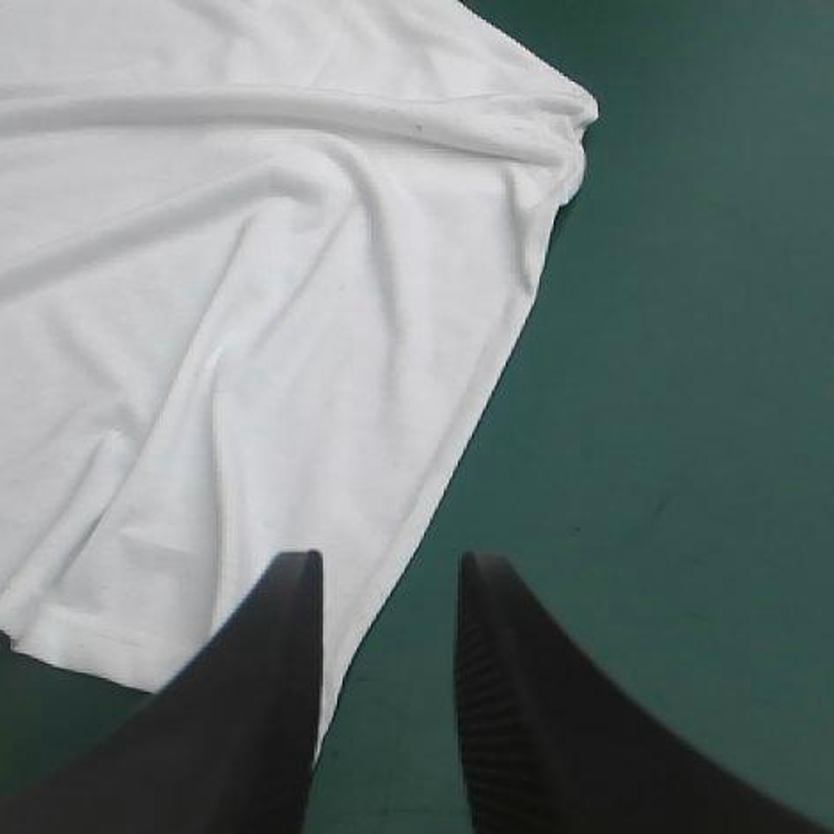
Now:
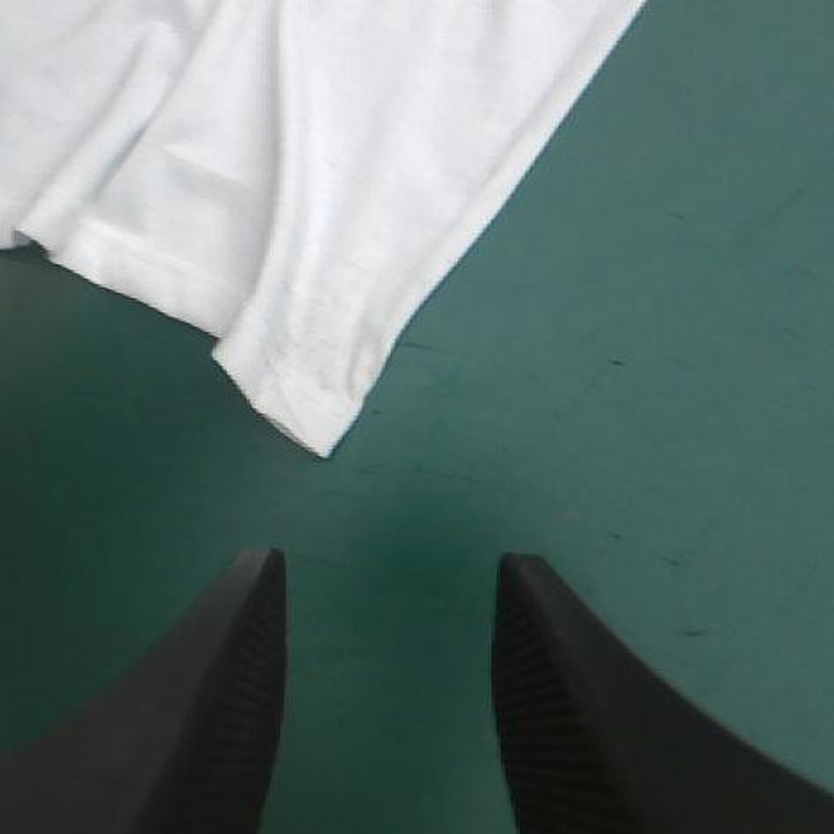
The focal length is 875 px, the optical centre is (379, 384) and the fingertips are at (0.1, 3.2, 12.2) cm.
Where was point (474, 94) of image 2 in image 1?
[383, 452]
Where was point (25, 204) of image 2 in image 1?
out of view
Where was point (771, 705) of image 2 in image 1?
out of view
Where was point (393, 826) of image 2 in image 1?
out of view
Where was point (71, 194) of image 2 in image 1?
[34, 583]
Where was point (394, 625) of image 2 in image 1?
out of view
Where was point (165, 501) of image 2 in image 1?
out of view
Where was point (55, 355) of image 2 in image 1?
[17, 743]
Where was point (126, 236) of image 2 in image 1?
[84, 617]
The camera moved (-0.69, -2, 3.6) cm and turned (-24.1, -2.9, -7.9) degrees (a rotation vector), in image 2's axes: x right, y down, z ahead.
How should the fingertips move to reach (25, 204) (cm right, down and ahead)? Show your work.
Match in image 1: out of view, so can't triangulate
Estimated depth ≈ 32.0 cm
Right of the camera ≈ -12.8 cm
Down from the camera ≈ -6.5 cm
From the fingertips = (right, down, depth) - fingertips = (-12.8, -6.5, 32.0) - (0.1, 3.2, 12.2) = (-12.9, -9.7, 19.8) cm
Between the fingers? no
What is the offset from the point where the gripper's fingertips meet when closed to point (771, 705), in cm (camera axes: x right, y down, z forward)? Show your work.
Match in image 1: out of view, so can't triangulate
Estimated depth ≈ 27.9 cm
Right of the camera ≈ 12.3 cm
Down from the camera ≈ 10.1 cm
From the fingertips = (right, down, depth) - fingertips = (12.3, 10.1, 27.9) - (0.1, 3.2, 12.2) = (12.2, 6.9, 15.7) cm
Between the fingers? no
